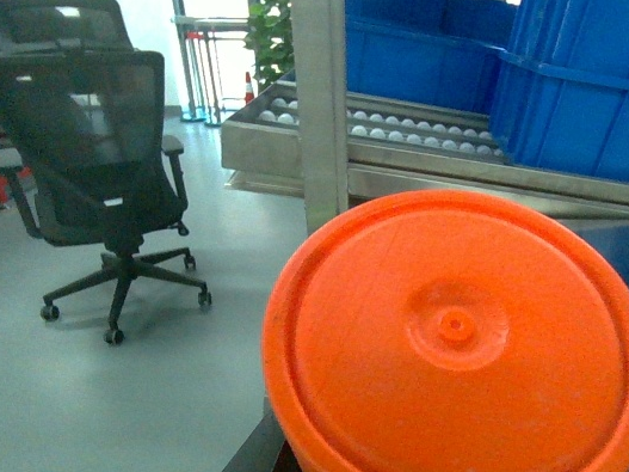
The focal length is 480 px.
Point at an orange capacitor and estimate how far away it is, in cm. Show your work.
Position in the image: (460, 378)
Edges: (291, 446), (626, 288)
Apparent span = sqrt((626 - 291)**2 + (446 - 288)**2) = 370 px
Actual span ~ 4.9 cm
Depth = focal length * actual span / apparent span = 480 * 4.9 / 370 = 6.4 cm
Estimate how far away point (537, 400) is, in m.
0.06
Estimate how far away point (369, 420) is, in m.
0.06
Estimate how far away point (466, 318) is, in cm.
6.2
